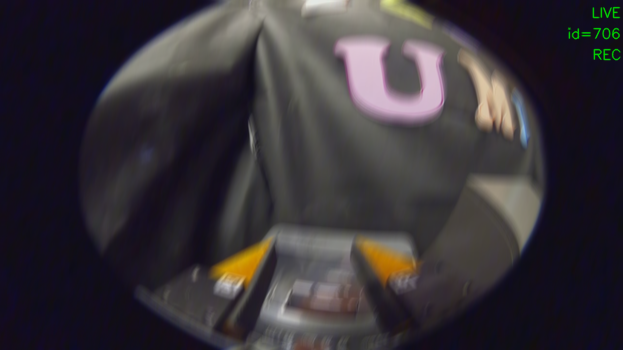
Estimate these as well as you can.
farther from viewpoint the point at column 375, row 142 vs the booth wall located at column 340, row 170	booth wall located at column 340, row 170
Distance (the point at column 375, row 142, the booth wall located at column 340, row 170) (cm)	9
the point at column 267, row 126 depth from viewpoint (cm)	28
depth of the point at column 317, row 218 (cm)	36
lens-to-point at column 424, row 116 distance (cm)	21
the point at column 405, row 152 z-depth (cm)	26
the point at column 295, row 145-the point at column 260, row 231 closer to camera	point at column 295, row 145
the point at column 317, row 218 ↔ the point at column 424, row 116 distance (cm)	33
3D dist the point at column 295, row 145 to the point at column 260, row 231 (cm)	25
